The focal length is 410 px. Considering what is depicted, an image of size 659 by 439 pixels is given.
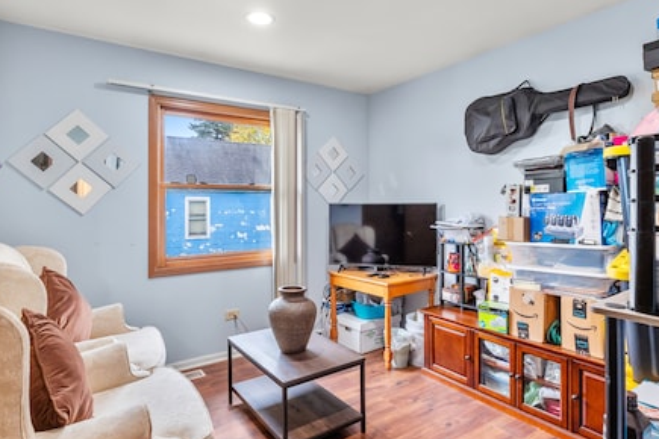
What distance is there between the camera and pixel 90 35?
2843mm

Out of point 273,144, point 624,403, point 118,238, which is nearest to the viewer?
point 624,403

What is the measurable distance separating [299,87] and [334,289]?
194 centimetres

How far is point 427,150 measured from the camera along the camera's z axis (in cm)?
359

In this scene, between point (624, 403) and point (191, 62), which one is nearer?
point (624, 403)

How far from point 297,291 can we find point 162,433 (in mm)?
976

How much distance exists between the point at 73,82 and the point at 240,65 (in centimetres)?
121

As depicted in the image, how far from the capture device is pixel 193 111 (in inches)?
131

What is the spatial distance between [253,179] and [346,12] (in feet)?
5.65

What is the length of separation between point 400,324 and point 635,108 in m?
2.47

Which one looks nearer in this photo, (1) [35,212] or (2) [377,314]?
(1) [35,212]

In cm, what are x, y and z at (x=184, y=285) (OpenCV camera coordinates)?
(-114, 51, 330)

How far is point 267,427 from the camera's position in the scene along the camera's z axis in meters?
2.30

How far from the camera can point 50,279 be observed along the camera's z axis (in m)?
2.37

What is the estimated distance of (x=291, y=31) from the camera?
2.71 m

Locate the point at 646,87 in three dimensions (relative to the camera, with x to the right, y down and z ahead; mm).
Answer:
(1799, -756, 2187)

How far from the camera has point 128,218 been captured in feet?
10.1

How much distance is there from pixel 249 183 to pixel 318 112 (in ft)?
3.23

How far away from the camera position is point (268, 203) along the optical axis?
12.4ft

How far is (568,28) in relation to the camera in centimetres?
252

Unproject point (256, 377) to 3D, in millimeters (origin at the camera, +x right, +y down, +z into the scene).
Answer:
(-513, 1127, 2999)

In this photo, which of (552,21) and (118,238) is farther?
(118,238)

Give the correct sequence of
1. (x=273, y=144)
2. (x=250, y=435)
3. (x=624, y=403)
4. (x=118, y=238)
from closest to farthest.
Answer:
(x=624, y=403), (x=250, y=435), (x=118, y=238), (x=273, y=144)
